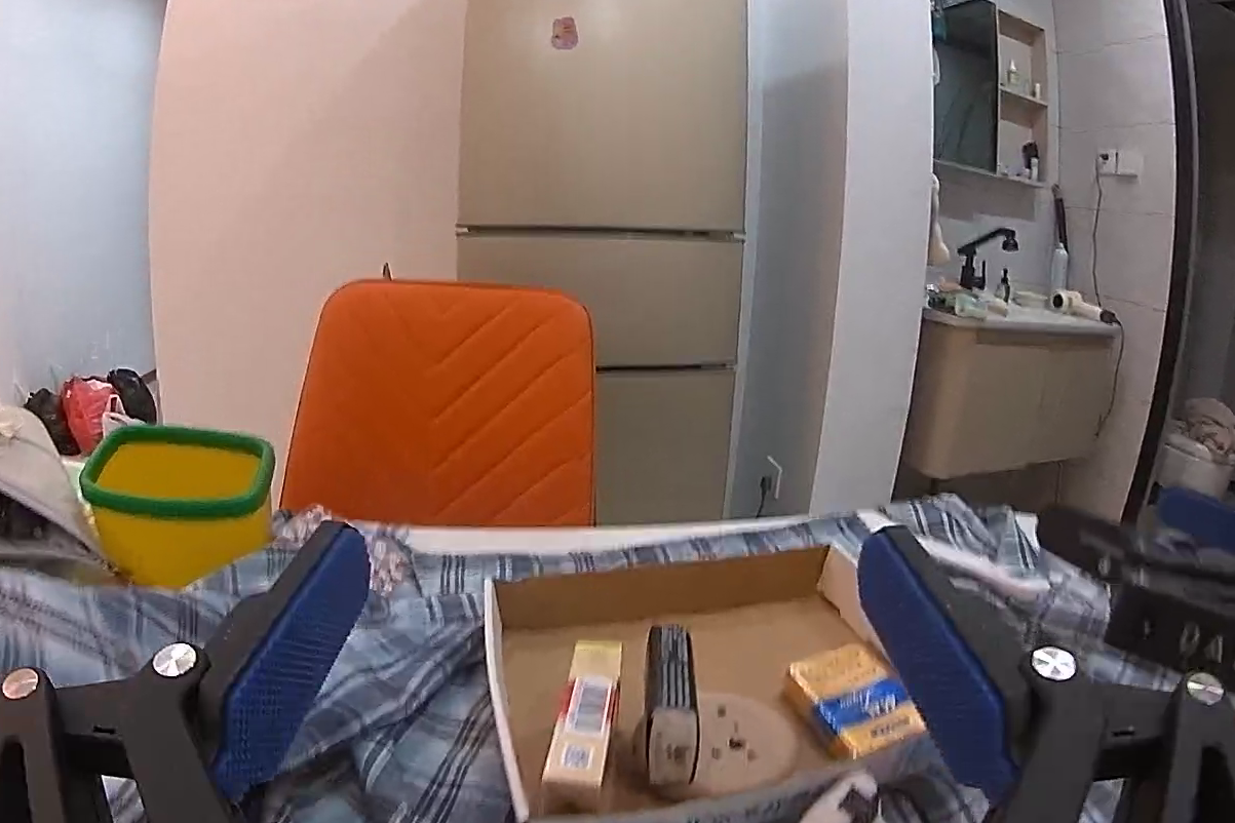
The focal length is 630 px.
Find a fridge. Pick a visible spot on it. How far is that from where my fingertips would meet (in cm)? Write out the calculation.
Where the fingertips would meet: at (607, 515), depth ≈ 13.1 cm
Fridge: at (602, 182), depth ≈ 105.0 cm
Ahead = object depth − fingertip depth = 105.0 − 13.1 = 91.9 cm
Right of the fingertips ≈ -1.0 cm
Down from the fingertips ≈ -32.3 cm
Distance = √(ahead² + right² + down²) = √(91.9² + (-1.0)² + (-32.3)²) = 97.4 cm
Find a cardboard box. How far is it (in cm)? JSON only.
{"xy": [756, 613], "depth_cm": 38.7}
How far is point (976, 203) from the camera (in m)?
1.730
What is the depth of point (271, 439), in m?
1.535
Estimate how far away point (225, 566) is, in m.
0.310
